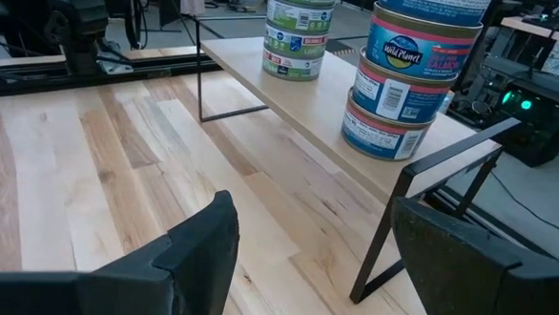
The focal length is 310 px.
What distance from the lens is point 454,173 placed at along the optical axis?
29.0 cm

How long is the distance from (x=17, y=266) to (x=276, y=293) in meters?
0.264

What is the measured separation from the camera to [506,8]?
2.967 metres

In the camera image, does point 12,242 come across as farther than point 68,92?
No

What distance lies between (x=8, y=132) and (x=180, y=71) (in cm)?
34.7

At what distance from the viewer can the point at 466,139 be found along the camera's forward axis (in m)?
0.273

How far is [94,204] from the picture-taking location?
1.294ft

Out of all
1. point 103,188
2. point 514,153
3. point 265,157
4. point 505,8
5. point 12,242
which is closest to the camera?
point 12,242

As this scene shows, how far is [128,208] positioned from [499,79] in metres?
3.301

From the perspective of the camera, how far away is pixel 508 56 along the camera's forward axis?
2790mm

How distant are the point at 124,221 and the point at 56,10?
41.9 centimetres

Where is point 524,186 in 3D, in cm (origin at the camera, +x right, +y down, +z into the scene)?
(167.8, 20.0, 202.9)

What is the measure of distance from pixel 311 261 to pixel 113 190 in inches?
10.91

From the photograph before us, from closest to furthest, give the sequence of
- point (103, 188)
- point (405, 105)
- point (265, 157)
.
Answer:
point (405, 105)
point (103, 188)
point (265, 157)

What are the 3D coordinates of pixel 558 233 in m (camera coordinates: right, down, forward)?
(1.610, 0.438, 1.700)

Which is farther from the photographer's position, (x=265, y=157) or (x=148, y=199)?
(x=265, y=157)

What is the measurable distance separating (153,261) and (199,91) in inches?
20.29

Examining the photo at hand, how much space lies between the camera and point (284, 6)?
1.187ft

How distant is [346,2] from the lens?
5.644m

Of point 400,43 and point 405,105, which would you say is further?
point 405,105

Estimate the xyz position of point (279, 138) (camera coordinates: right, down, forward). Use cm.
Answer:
(0.0, -3.4, 56.8)

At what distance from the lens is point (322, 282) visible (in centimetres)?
34.6

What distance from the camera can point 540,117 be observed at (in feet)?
7.729
